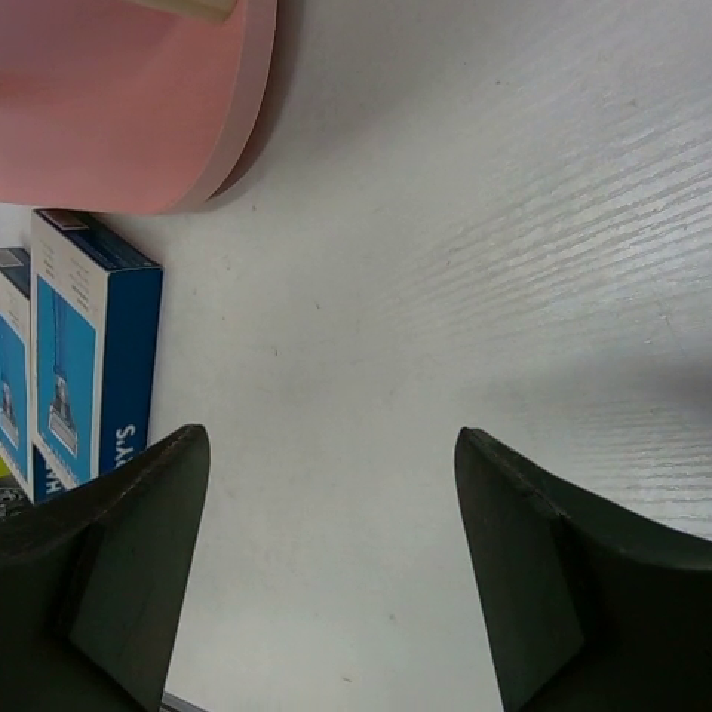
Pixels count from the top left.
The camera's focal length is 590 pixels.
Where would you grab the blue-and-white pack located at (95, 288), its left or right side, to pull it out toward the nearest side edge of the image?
left

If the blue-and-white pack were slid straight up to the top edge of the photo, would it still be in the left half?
yes

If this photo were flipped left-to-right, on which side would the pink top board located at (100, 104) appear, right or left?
right

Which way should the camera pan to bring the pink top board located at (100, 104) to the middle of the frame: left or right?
left

